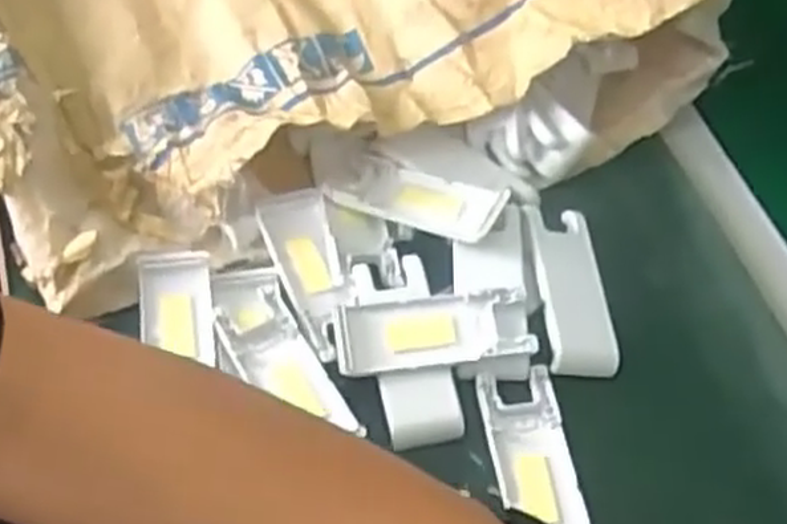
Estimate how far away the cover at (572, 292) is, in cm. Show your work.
Edge pixels: (566, 209), (596, 379)
Real size ≈ 9.6 cm
Apparent size = √((596 - 566)² + (379 - 209)²) = 173 px
Focal length ≈ 970 px
Depth = focal length · real size / apparent size = 970 · 9.6 / 173 = 53.8 cm
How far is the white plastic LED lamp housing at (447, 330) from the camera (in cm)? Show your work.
Edge pixels: (335, 343), (528, 324)
Real size ≈ 10.3 cm
Apparent size = √((528 - 335)² + (343 - 324)²) = 194 px
Depth = focal length · real size / apparent size = 970 · 10.3 / 194 = 51.5 cm
